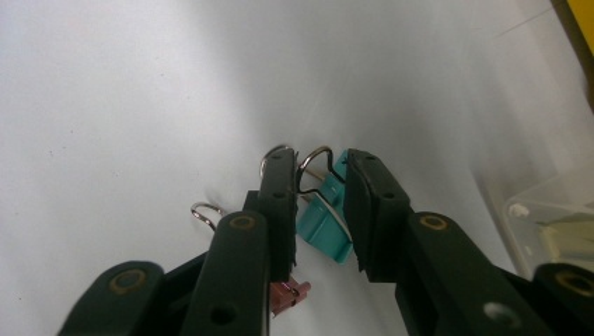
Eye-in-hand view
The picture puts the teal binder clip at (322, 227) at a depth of 11 cm.
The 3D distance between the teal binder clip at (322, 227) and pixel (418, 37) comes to 10 cm.
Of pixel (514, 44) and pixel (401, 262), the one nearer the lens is pixel (401, 262).
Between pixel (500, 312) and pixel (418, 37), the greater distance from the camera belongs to pixel (418, 37).
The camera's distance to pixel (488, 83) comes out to 14 cm.
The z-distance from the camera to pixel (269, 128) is 14 cm.
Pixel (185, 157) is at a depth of 13 cm.
